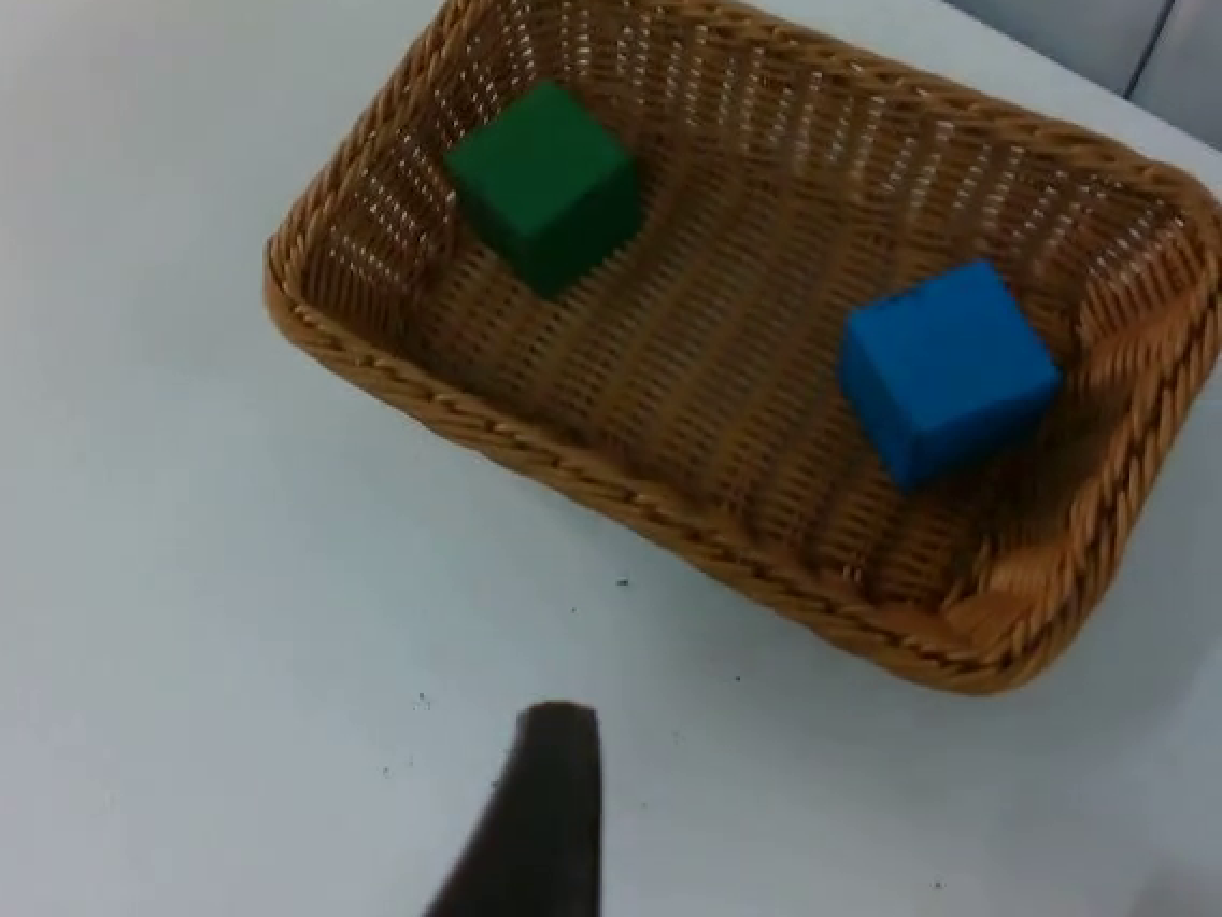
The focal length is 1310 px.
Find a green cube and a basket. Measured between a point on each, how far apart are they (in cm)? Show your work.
Green cube: pixel (538, 181), depth: about 46.6 cm
Basket: pixel (556, 453), depth: about 42.3 cm
Gap across the image: about 9.6 cm
Depth gap = 46.6 - 42.3 = 4.3 cm
Distance = sqrt(gap across the image^2 + depth gap^2) = sqrt(9.6^2 + 4.3^2) = 10.5 cm
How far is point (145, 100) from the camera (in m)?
0.584
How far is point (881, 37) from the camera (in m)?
0.548
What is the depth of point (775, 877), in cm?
42.6
